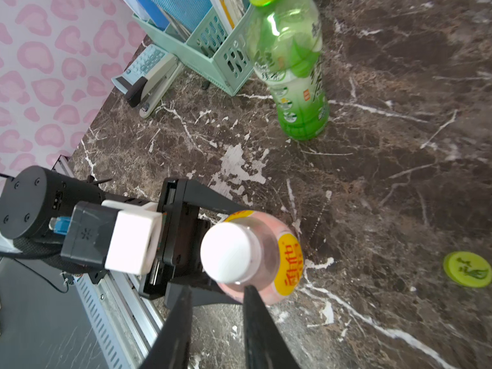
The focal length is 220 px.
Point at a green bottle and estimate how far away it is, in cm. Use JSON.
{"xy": [284, 36], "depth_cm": 18.2}
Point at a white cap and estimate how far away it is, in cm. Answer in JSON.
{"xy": [230, 245], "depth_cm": 11.9}
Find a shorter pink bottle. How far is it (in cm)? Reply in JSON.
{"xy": [251, 252], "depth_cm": 11.6}
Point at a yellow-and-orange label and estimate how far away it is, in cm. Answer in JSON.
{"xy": [291, 266], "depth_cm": 15.1}
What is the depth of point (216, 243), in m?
0.121
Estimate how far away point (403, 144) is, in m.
0.272
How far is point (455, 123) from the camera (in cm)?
25.4
